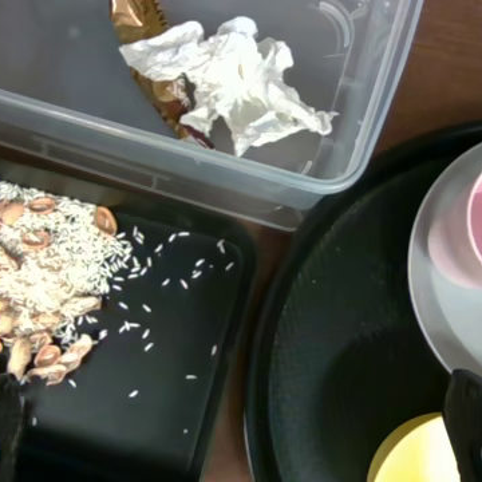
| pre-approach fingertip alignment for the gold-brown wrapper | left by 0.07 metres / up by 0.08 metres |
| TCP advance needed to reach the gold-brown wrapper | 0.27 metres |
